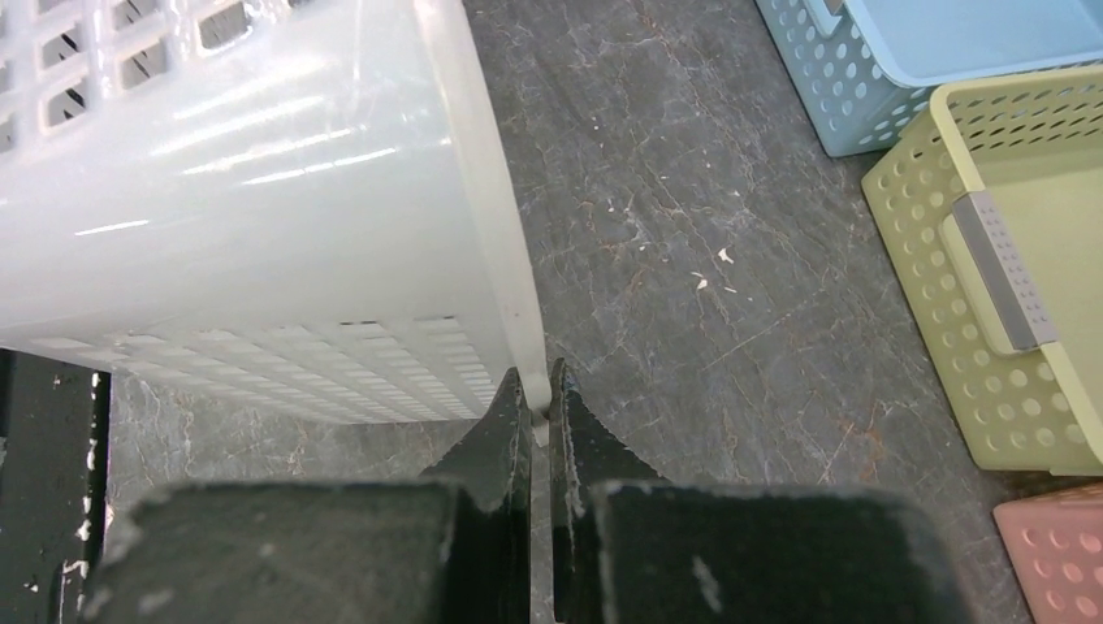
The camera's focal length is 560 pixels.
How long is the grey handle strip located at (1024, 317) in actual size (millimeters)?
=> About 78 millimeters.
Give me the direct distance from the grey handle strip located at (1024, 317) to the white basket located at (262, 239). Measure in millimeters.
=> 314 millimeters
